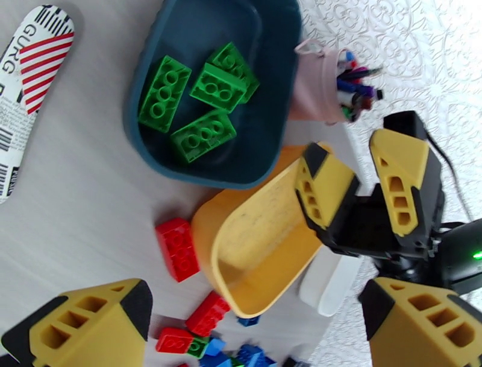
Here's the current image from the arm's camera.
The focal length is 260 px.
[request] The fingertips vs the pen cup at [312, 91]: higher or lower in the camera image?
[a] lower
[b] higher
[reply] a
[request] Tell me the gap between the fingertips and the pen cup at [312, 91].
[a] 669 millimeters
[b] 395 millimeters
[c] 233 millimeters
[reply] c
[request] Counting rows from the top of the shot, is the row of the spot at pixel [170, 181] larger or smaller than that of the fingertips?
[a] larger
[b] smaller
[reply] b
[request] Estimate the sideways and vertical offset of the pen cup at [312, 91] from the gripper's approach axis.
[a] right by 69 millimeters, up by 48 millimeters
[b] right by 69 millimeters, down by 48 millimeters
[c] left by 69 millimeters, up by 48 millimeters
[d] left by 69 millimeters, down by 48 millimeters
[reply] a
